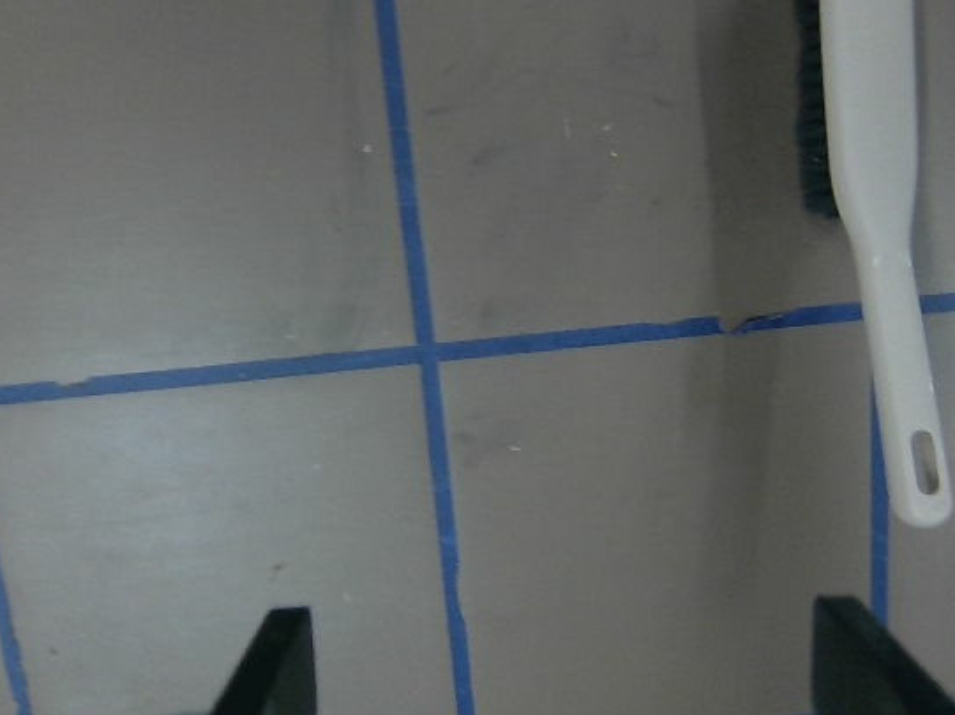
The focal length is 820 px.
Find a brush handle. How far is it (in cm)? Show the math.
Pixel: (906, 410)
Opposite edges: (886, 252), (924, 525)
Apparent size = √((924 - 886)² + (525 - 252)²) = 276 px
Real size ≈ 12.0 cm
Distance = focal length × real size / apparent size = 820 × 12.0 / 276 = 35.7 cm
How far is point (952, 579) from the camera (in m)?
0.458
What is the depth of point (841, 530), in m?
0.449
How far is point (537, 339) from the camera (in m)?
0.422
